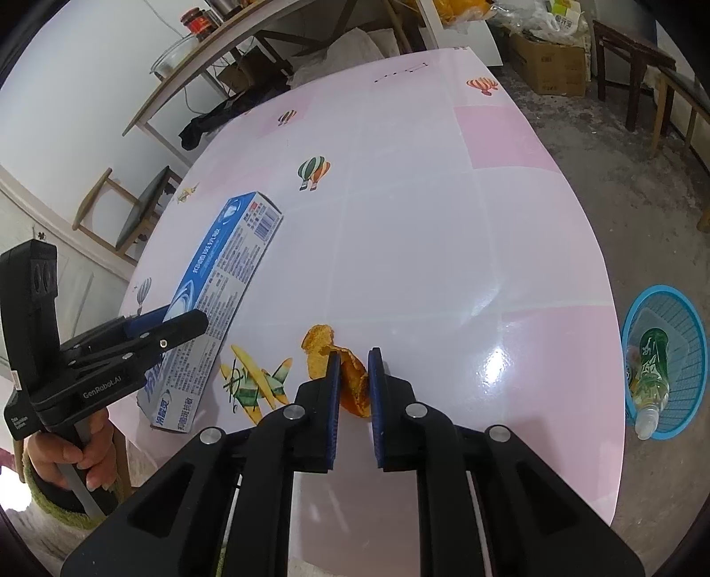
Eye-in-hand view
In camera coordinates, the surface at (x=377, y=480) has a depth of 4.2 inches.
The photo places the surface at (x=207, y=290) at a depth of 7.1 inches.
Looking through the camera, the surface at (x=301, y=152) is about 10.6 inches away.
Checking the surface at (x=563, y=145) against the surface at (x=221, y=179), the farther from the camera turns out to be the surface at (x=563, y=145).
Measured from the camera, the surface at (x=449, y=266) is 5.6 inches away.
